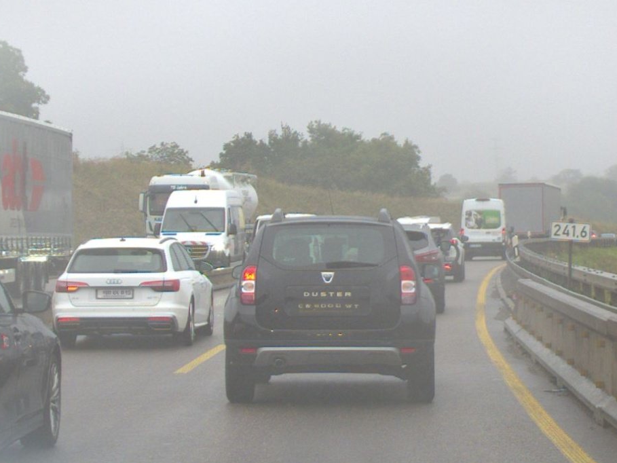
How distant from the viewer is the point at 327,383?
19.1 m

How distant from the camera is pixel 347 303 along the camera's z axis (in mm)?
18872

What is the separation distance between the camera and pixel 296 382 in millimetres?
19053

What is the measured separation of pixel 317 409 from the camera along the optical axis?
19052mm

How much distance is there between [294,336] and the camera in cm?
1912

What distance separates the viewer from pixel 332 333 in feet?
62.2

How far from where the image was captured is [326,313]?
1894 cm

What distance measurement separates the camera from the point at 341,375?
19048mm
